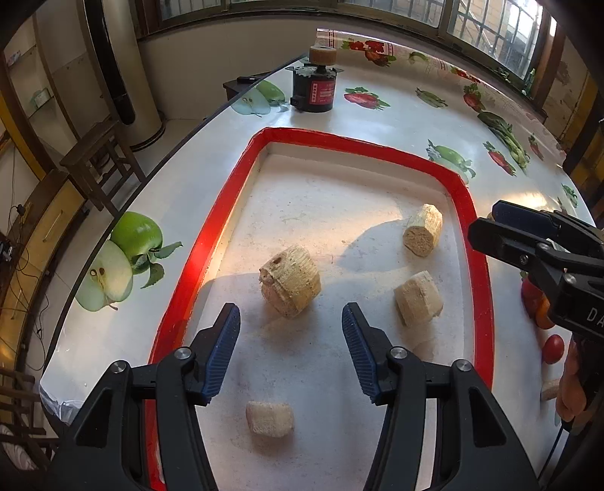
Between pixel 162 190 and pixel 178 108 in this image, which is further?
pixel 178 108

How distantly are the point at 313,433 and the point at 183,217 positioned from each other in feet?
0.604

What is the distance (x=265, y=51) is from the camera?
1006 millimetres

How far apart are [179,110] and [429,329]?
2.103 metres

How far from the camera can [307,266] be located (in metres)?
0.126

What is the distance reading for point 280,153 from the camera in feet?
0.715

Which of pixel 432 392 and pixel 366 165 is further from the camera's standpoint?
pixel 366 165

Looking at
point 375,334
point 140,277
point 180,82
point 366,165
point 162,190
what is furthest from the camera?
point 180,82

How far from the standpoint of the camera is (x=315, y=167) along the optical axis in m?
0.211

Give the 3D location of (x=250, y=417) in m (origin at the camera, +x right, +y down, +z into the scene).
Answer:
(-0.020, 0.087, 0.095)

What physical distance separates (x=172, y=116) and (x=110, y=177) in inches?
30.42

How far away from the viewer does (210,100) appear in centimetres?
140.3

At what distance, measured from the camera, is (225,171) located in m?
0.205

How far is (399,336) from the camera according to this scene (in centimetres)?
13.6

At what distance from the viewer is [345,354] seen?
13.1 cm

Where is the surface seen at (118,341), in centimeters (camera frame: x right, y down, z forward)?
(-12.4, 6.8, 12.4)

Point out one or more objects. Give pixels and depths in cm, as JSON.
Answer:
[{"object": "red-rimmed white tray", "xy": [196, 261], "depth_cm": 13.4}]

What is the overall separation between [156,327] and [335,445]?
0.459 feet
